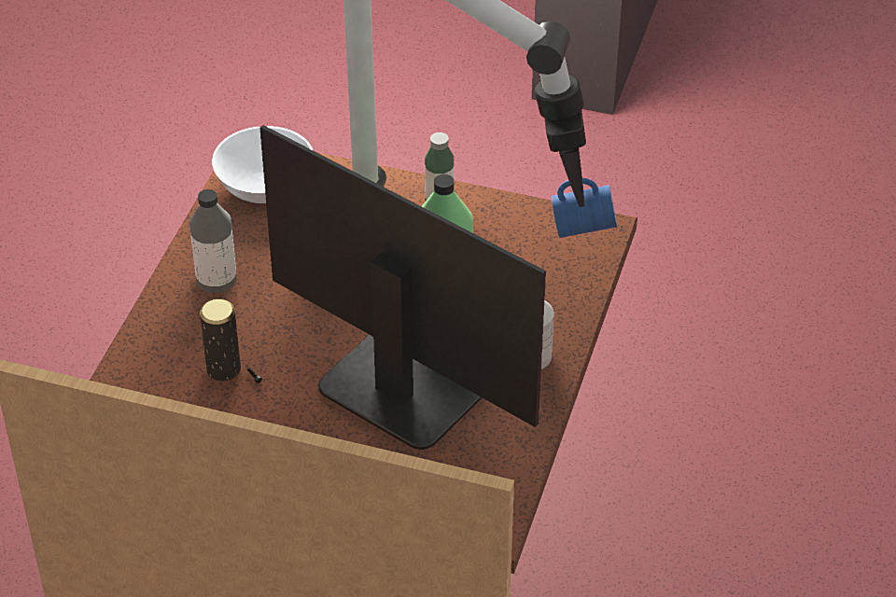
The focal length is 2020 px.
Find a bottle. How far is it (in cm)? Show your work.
Position in the image: (213, 244)
Opposite edges: (191, 243), (232, 238)
Size in pixels = sqrt((232 - 191)^2 + (243 - 238)^2) = 41 px
Physical size: about 6.5 cm
Distance = focal length * physical size / size in pixels = 2020 * 6.5 / 41 = 320.2 cm
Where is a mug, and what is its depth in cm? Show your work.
Position in the image: (586, 215)
Opposite edges: (554, 211), (611, 200)
Size in pixels = sqrt((611 - 554)^2 + (211 - 200)^2) = 58 px
Physical size: about 9.2 cm
Distance = focal length * physical size / size in pixels = 2020 * 9.2 / 58 = 320.4 cm
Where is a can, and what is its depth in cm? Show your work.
Position in the image: (220, 340)
Opposite edges: (204, 342), (237, 338)
Size in pixels = sqrt((237 - 204)^2 + (342 - 338)^2) = 33 px
Physical size: about 5.1 cm
Distance = focal length * physical size / size in pixels = 2020 * 5.1 / 33 = 312.2 cm
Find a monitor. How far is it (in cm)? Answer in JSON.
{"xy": [405, 296], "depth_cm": 292.3}
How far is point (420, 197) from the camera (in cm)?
342.8
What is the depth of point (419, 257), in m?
2.88
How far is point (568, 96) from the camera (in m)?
3.02
